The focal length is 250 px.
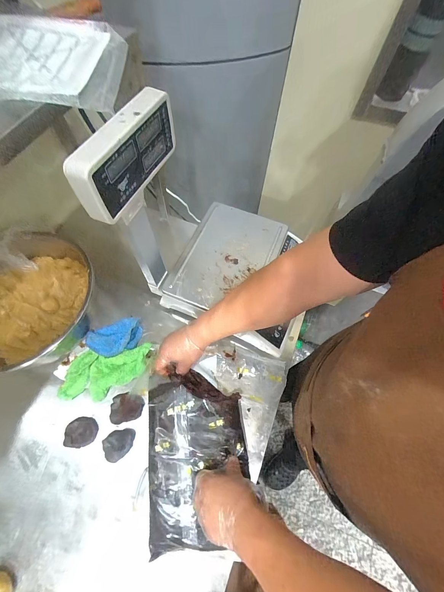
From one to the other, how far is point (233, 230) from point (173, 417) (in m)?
0.45

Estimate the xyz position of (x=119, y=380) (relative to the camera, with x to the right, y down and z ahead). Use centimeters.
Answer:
(-24.5, 20.2, 59.8)

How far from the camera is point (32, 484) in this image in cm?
52.3

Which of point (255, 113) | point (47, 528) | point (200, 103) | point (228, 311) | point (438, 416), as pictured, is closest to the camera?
point (438, 416)

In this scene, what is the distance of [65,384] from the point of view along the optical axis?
1.926 ft

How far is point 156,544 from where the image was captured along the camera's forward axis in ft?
1.48

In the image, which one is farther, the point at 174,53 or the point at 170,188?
the point at 170,188

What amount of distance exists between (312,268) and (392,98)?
3.062 feet

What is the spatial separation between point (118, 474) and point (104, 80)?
0.72m

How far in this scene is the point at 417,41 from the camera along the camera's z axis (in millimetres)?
726

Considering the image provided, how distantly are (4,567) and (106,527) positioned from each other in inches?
7.28

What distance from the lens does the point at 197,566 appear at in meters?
0.46

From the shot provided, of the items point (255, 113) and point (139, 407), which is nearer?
point (139, 407)

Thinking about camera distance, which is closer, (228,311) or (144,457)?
(228,311)

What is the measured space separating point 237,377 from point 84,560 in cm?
44.5

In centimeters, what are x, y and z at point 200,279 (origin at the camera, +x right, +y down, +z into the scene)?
(-5.1, -3.9, 58.2)

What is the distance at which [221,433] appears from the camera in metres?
0.50

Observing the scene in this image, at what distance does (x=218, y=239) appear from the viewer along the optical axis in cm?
62.3

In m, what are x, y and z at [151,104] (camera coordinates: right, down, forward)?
(-0.107, -0.289, 0.377)

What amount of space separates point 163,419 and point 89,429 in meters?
0.18

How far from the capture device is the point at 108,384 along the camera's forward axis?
58.8cm

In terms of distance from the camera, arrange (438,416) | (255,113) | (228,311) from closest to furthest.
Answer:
(438,416)
(228,311)
(255,113)

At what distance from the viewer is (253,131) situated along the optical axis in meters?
1.21
